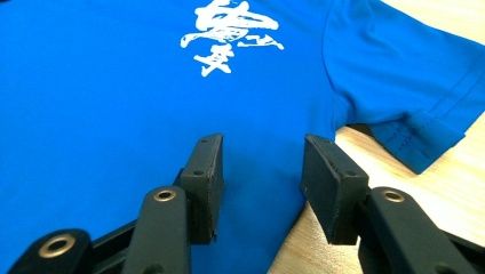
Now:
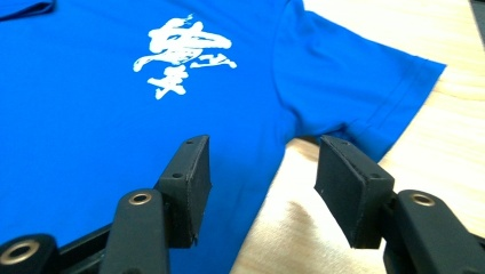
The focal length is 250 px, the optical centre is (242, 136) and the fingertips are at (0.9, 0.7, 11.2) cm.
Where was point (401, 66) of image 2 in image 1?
[468, 56]
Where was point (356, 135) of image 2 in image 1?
[419, 126]
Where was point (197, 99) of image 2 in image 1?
[241, 80]
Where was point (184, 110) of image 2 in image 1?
[228, 90]
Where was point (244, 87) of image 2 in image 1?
[291, 70]
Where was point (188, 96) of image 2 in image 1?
[232, 76]
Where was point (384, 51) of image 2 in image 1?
[450, 40]
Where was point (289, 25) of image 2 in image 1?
[342, 8]
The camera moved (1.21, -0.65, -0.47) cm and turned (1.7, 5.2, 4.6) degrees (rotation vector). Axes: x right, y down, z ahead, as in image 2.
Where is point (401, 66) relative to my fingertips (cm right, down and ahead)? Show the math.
Same point in image 1: (468, 56)
Lens distortion: small
Without the rotation = (468, 56) rotated by (-1.7, -5.2, -4.6) degrees = (422, 54)
Disparity in x = 422 − 401 = 21 px
Pixels from centre = 422 − 242 = 180 px
Depth = (focal length × move right − pixels from centre × move ahead) ÷ disparity = (250 × 1.21 − 180 × (-0.47)) ÷ 21 = (302.5 − (-84.6)) ÷ 21 = 387.1 ÷ 21 = 18.4 cm
Right of the camera ≈ 11.8 cm
Down from the camera ≈ -5.3 cm
Offset = (right, down, depth) − fingertips = (11.8, -5.3, 18.4) − (0.9, 0.7, 11.2) = (10.9, -6.0, 7.2) cm
Would the fingertips close on that exact spot? no
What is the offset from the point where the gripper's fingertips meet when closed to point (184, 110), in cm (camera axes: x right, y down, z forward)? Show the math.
Same point in image 1: (228, 90)
Lens distortion: small
Without the rotation = (228, 90) rotated by (-1.7, -5.2, -4.6) degrees = (202, 99)
Disparity in x = 202 − 184 = 18 px
Pixels from centre = 202 − 242 = -40 px
Depth = (focal length × move right − pixels from centre × move ahead) ÷ disparity = (250 × 1.21 − (-40) × (-0.47)) ÷ 18 = (302.5 − 18.8) ÷ 18 = 283.7 ÷ 18 = 15.8 cm
Right of the camera = (x − centre x) × depth ÷ focal length = (184 − 242) × 15.8 ÷ 250 = -3.7 cm
Down from the camera = (y − centre y) × depth ÷ focal length = (110 − 136) × 15.8 ÷ 250 = -1.6 cm
Offset = (right, down, depth) − fingertips = (-3.7, -1.6, 15.8) − (0.9, 0.7, 11.2) = (-4.6, -2.3, 4.6) cm
Would the fingertips close on that exact spot? no
